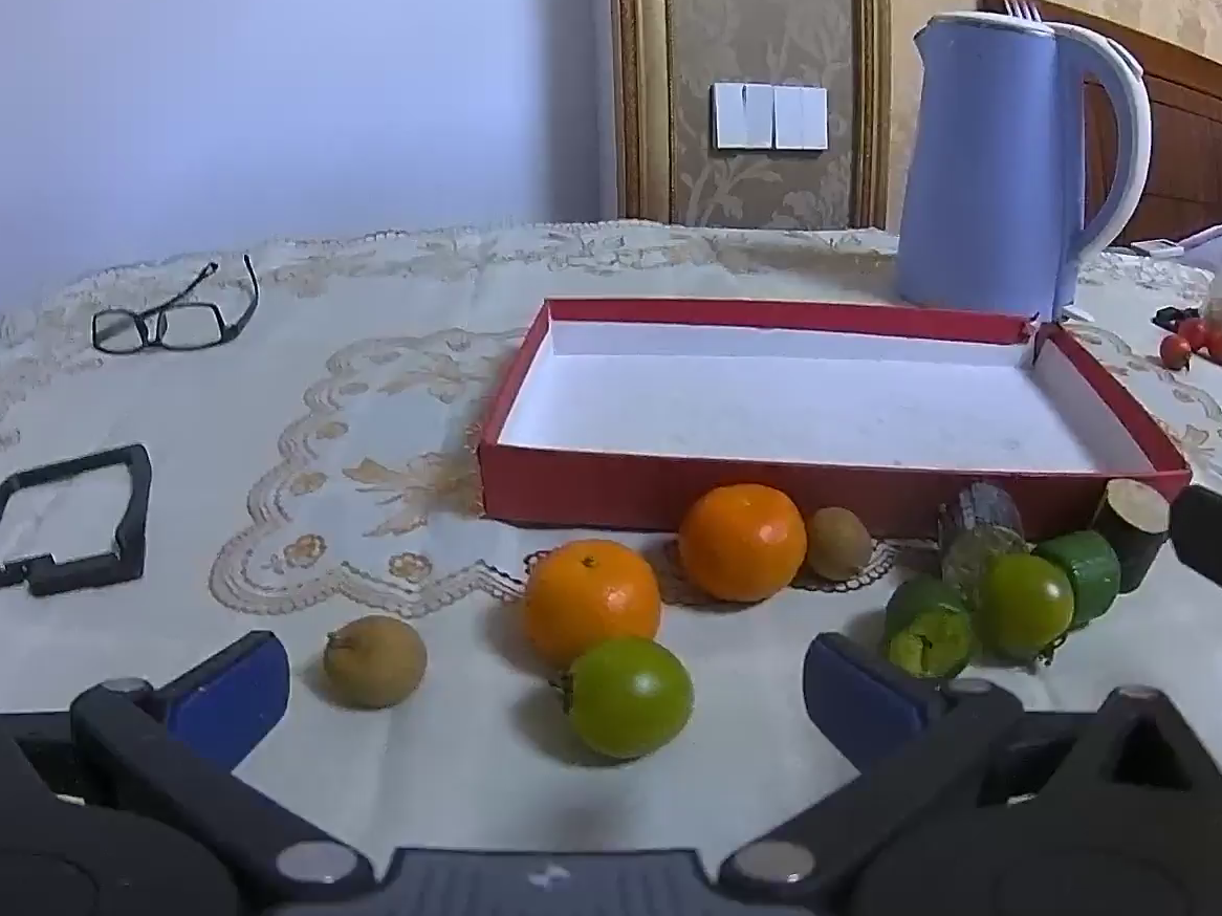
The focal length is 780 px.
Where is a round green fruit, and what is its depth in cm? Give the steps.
Position in the image: (630, 698)
Endpoints: (566, 709), (693, 687)
Span in the image = sqrt((693 - 566)**2 + (709 - 687)**2) = 129 px
Actual span ~ 3.5 cm
Distance = focal length * actual span / span in the image = 780 * 3.5 / 129 = 21.2 cm
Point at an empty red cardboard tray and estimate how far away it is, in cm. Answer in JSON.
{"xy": [832, 488], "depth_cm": 27.3}
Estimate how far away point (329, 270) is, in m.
0.655
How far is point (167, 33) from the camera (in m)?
0.846
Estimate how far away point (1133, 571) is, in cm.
23.6
